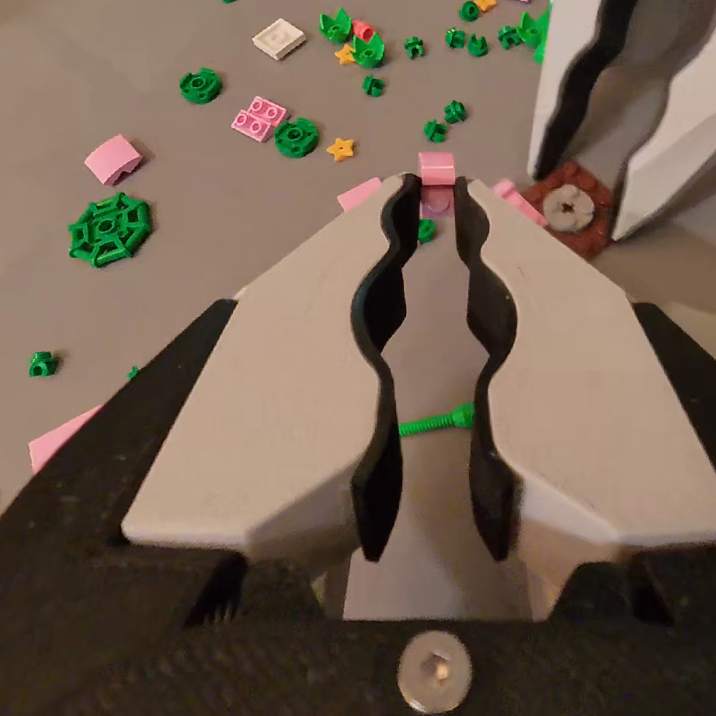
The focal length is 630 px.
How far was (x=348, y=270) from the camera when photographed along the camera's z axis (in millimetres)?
102

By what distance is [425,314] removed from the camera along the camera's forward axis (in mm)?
192

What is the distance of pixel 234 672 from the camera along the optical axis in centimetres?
5.7

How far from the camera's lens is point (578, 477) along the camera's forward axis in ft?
0.23

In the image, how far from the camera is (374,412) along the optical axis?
80mm

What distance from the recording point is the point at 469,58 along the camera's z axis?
0.23 meters

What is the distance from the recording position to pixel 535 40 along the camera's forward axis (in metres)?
0.22

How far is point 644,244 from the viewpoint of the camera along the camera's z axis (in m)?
0.18

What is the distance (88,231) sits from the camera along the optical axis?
0.23 metres
